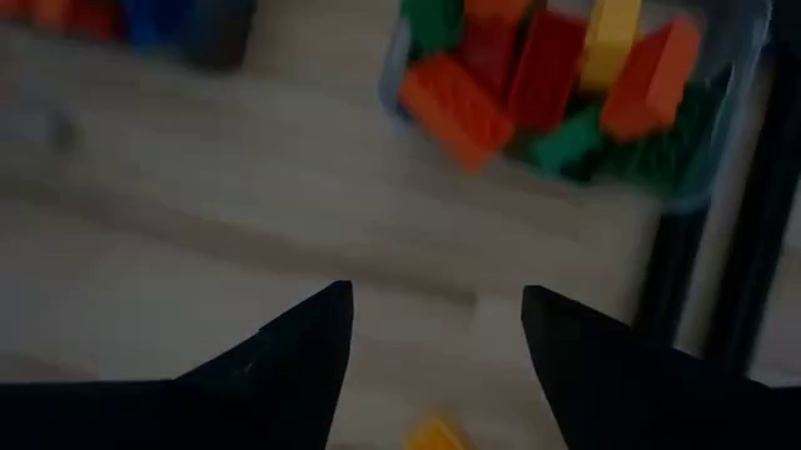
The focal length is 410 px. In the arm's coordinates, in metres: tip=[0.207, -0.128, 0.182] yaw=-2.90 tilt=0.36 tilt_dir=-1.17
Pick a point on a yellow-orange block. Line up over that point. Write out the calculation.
Yellow-orange block: at (598, 43)
Going straight down, the gripper lands at: (435, 252)
Gap right in the picture ≈ 0.088 m
Gap up in the picture ≈ 0.120 m
Picture right, in the arm's axes = (cos(yaw), sin(yaw)) = (cos(-2.90), sin(-2.90)) = (-0.971, -0.239)
Picture up, in the arm's axes = (-sin(yaw), cos(yaw)) = (0.239, -0.971)
Move = gap right × picture right + gap up × picture up = 0.088 × (-0.971, -0.239) + 0.120 × (0.239, -0.971) = (-0.057, -0.138) m
Target = tip + move = (0.207, -0.128) + (-0.057, -0.138) = (0.150, -0.266) m
Length of the move = √((-0.057)² + (-0.138)²) = 0.149 m
Lined up before the move (within 0.02 m)? 0.149 ≥ 0.02, so no
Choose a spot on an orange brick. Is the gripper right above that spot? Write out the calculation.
Orange brick: at (457, 111)
Going straight down, the gripper lands at: (435, 252)
Gap right in the picture ≈ 0.011 m
Gap up in the picture ≈ 0.084 m
Picture right, in the arm's axes = (cos(yaw), sin(yaw)) = (cos(-2.90), sin(-2.90)) = (-0.971, -0.239)
Picture up, in the arm's axes = (-sin(yaw), cos(yaw)) = (0.239, -0.971)
Move = gap right × picture right + gap up × picture up = 0.011 × (-0.971, -0.239) + 0.084 × (0.239, -0.971) = (0.009, -0.084) m
Target = tip + move = (0.207, -0.128) + (0.009, -0.084) = (0.216, -0.212) m
Length of the move = √(0.009² + (-0.084)²) = 0.084 m
Lined up (within 0.02 m)? 0.084 ≥ 0.02, so no
